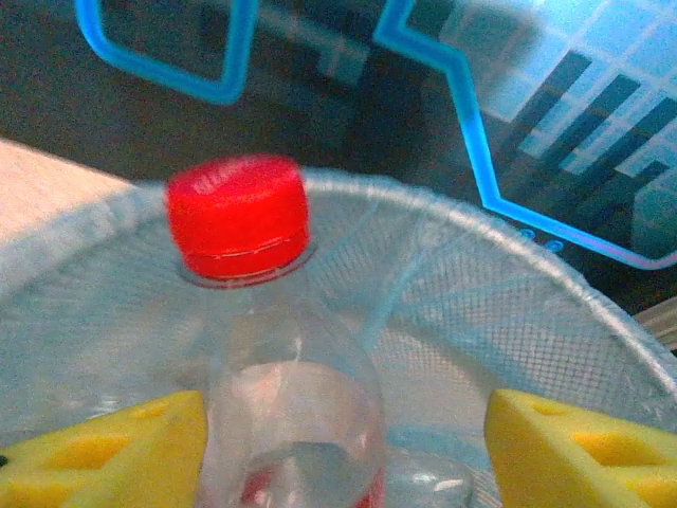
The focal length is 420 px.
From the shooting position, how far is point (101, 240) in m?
0.112

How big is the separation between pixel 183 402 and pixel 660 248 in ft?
1.628

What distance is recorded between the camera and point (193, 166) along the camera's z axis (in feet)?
1.395

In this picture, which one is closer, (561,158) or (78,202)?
(561,158)

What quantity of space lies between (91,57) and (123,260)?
314 millimetres

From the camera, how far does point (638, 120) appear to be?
1.049 ft

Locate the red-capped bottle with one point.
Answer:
(291, 413)

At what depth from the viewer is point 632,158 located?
0.346m

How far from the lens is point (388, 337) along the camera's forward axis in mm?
227

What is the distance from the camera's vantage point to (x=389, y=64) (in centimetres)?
31.4

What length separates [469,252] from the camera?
0.174 meters

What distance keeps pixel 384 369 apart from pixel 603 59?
0.265 meters

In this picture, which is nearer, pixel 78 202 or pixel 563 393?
pixel 563 393

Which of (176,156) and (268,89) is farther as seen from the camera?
(176,156)

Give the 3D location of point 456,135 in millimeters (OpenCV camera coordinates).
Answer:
(100, -105, 355)

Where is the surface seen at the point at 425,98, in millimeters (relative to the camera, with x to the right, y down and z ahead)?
(69, -128, 332)

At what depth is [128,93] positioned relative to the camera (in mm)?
367
